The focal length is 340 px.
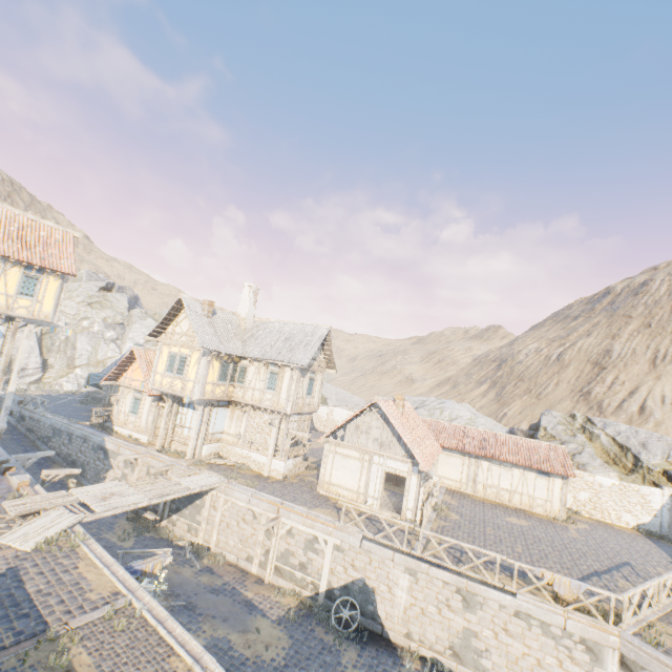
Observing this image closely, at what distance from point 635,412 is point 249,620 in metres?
52.9

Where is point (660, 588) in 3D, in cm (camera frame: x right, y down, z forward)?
(1279, 993, 1322)

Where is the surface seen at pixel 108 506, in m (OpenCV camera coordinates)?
(-8.85, 6.64, 13.08)

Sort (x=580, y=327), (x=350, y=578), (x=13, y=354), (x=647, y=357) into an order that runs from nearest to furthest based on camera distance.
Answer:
(x=350, y=578) → (x=13, y=354) → (x=647, y=357) → (x=580, y=327)

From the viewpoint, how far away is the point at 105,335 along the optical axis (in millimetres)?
49844

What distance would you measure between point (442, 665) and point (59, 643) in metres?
12.7

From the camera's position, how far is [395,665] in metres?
12.4

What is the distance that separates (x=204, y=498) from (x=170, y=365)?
8118mm

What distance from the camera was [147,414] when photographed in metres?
23.7

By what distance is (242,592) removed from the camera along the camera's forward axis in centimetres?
1483

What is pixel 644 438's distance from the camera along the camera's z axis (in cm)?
2783

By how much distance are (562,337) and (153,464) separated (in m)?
80.8

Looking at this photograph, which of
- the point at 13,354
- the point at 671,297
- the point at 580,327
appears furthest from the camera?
the point at 580,327

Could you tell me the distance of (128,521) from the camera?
18.8 meters

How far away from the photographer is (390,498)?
67.8 ft

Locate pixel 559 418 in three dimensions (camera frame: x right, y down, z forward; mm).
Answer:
(22474, 8302, 33844)

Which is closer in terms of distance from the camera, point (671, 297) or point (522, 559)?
point (522, 559)

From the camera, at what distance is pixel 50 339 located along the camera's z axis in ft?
159

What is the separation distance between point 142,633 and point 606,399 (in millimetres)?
58807

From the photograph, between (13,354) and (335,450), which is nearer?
(335,450)

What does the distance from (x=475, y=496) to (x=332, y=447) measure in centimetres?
1237

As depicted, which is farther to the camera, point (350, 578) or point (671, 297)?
point (671, 297)

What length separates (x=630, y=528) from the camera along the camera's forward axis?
910 inches
